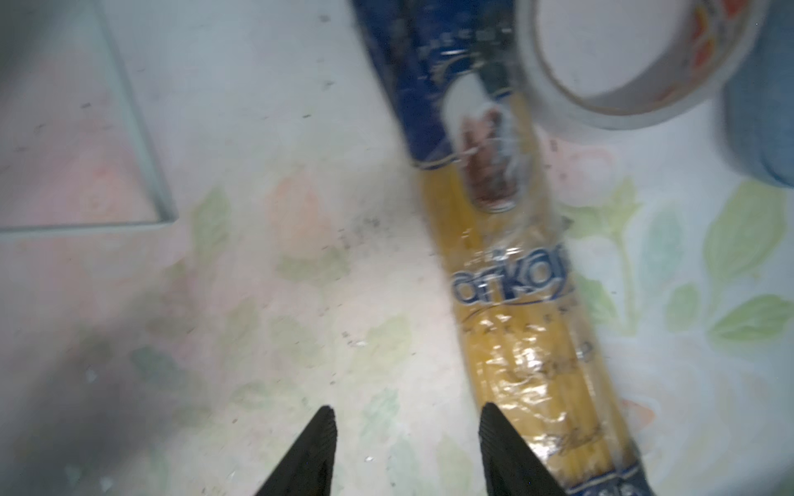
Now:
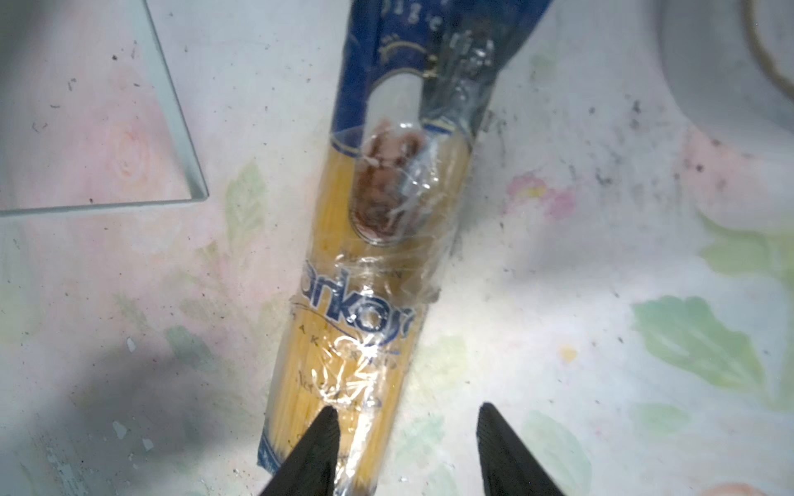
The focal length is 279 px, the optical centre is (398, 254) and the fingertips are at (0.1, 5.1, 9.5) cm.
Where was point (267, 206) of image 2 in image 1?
[231, 222]
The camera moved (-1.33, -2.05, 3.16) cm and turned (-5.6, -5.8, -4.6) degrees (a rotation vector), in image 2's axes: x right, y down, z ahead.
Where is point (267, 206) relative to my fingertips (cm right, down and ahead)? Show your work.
In image 1: (231, 222)
Lens distortion: small
Corrected for the turn = (231, 222) rotated by (5.6, 5.8, 4.6) degrees = (269, 185)
Disparity in y = 185 - 206 = -21 px
Pixels from centre = 185 - 254 = -69 px
Depth = (focal length · move down - pixels from centre · move ahead) / disparity = (279 · (-2.05) - (-69) · 3.16) / (-21) = (-571.95 - (-218.04)) / (-21) = -353.91 / (-21) = 16.9 cm
Right of the camera ≈ -8.0 cm
Down from the camera ≈ -2.7 cm
Offset = (right, down, depth) - fingertips = (-8.0, -2.7, 16.9) - (0.1, 5.1, 9.5) = (-8.1, -7.8, 7.4) cm
Between the fingers? no
